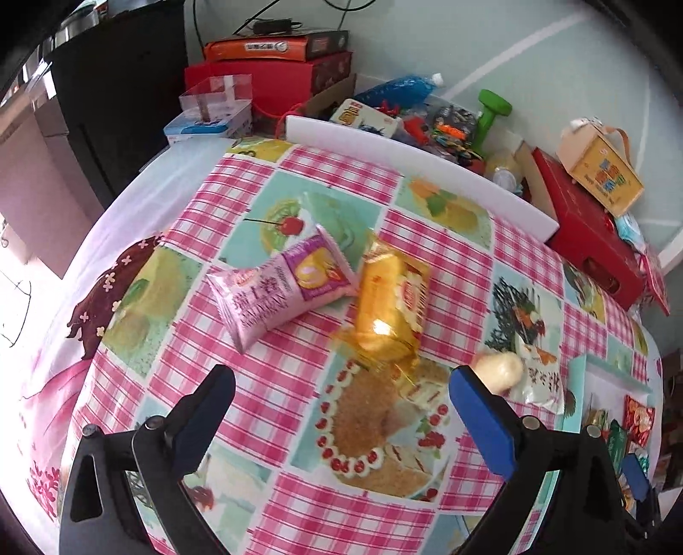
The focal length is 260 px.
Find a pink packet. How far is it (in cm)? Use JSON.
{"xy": [282, 290], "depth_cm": 17.4}
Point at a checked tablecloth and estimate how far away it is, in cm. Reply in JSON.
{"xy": [299, 504], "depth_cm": 13.9}
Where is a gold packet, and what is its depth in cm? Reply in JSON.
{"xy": [391, 308], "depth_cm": 16.2}
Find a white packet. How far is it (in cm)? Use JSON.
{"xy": [538, 376], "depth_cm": 18.5}
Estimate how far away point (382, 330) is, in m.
0.160
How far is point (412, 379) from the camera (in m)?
0.192
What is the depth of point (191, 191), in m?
0.244
